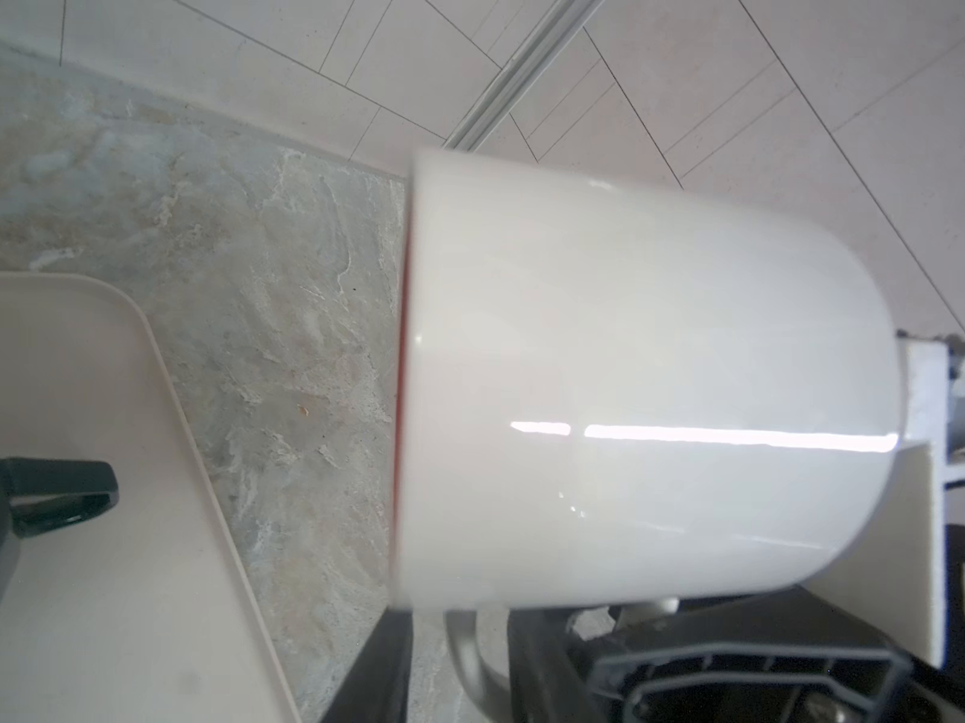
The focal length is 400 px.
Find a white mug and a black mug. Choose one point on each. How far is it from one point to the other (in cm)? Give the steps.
White mug: pixel (652, 393), depth ~ 6.5 cm
Black mug: pixel (8, 500), depth ~ 14.5 cm
Offset across the image ~ 19.7 cm
Depth offset = 14.5 - 6.5 = 8.0 cm
Total distance = sqrt(offset across the image**2 + depth offset**2) = sqrt(19.7**2 + 8.0**2) = 21.3 cm
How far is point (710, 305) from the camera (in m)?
0.069
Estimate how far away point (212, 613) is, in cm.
23.6
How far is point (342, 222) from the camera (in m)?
0.478
